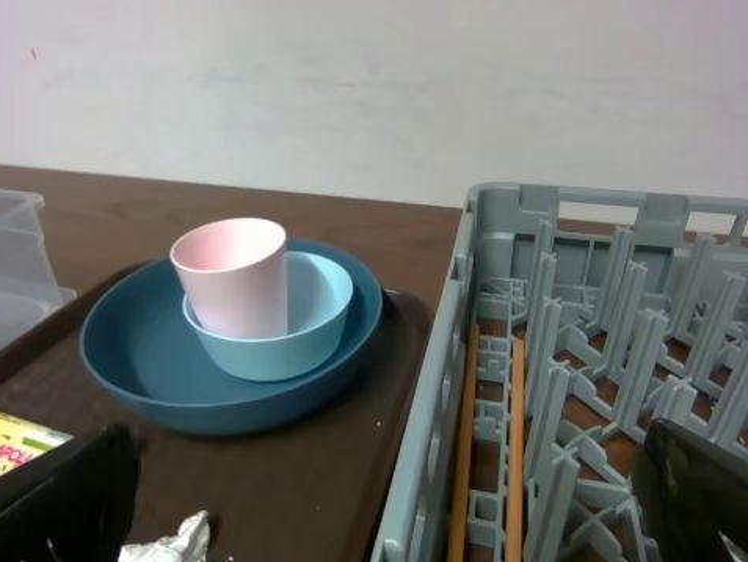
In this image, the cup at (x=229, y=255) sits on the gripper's left.
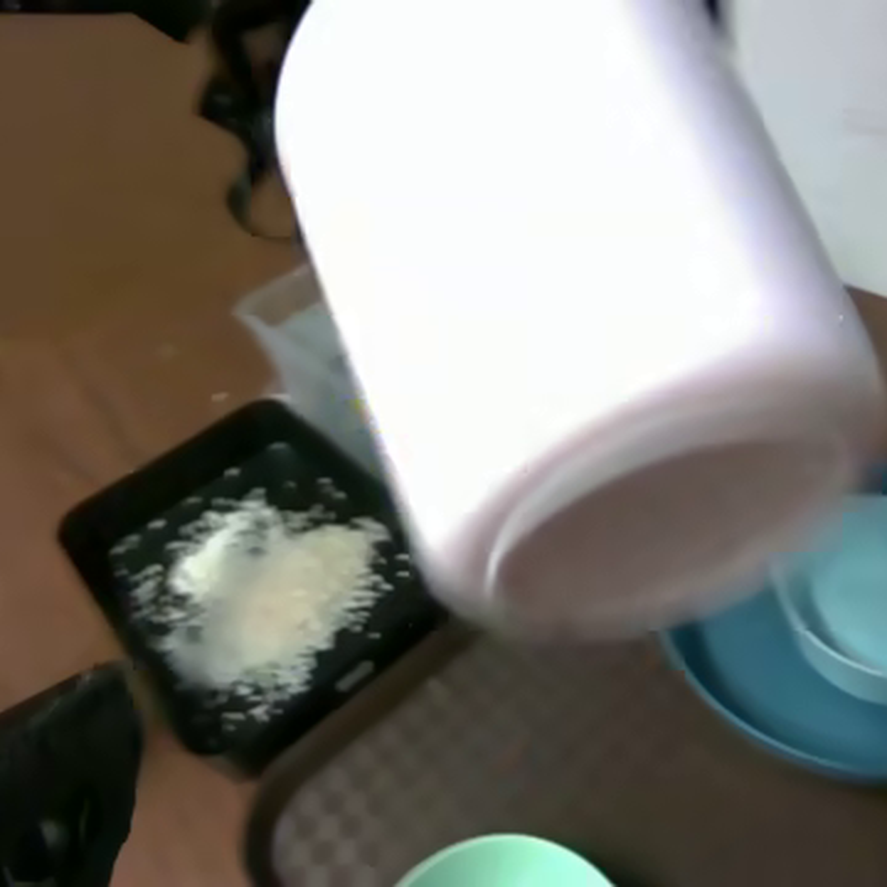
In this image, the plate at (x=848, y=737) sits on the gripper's right.
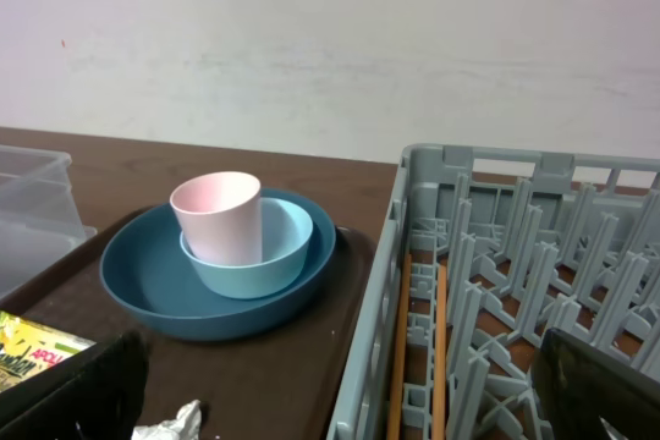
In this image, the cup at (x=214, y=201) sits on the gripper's left.
